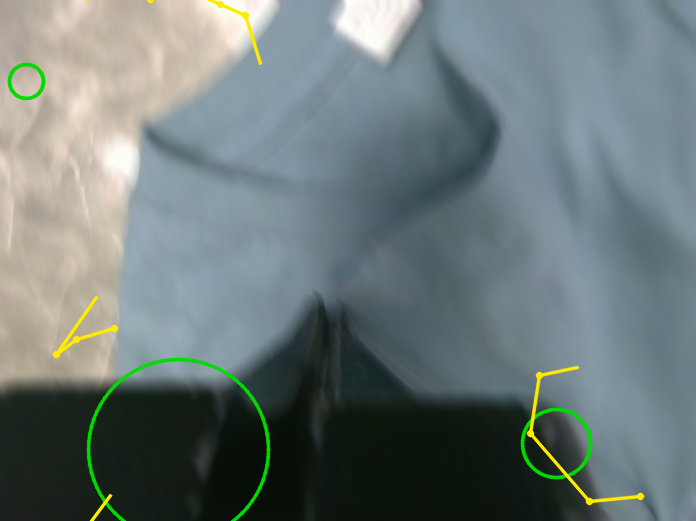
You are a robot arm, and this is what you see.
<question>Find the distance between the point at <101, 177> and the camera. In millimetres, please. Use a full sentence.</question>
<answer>The z-distance from the camera to the point at <101, 177> is 156 millimetres.</answer>
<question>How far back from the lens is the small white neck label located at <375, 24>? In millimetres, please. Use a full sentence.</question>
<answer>Measured from the camera, the small white neck label located at <375, 24> is 133 millimetres away.</answer>
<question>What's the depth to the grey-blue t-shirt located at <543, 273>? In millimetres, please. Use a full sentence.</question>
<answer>The grey-blue t-shirt located at <543, 273> has a depth from the camera of 161 millimetres.</answer>
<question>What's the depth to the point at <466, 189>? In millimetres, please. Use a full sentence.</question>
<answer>Seen from the camera, the point at <466, 189> lies at a depth of 154 millimetres.</answer>
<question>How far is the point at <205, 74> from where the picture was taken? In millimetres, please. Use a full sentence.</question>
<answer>The point at <205, 74> has a depth from the camera of 146 millimetres.</answer>
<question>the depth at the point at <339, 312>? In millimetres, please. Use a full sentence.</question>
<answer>The estimated depth of the point at <339, 312> from the camera is 136 millimetres.</answer>
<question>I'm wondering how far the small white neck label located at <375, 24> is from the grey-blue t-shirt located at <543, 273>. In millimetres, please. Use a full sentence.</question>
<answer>The actual distance between the grey-blue t-shirt located at <543, 273> and the small white neck label located at <375, 24> is close to 107 millimetres.</answer>
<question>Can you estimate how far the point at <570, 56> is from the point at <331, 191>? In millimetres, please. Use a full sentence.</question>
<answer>A straight line from the point at <331, 191> to the point at <570, 56> would be 94 millimetres long.</answer>
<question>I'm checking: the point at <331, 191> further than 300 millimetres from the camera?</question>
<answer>No</answer>
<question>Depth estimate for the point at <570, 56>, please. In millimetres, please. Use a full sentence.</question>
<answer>The distance from the camera to the point at <570, 56> is 143 millimetres.</answer>
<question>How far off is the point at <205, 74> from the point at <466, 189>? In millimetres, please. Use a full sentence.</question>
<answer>The point at <466, 189> and the point at <205, 74> sit about 100 millimetres from each other.</answer>
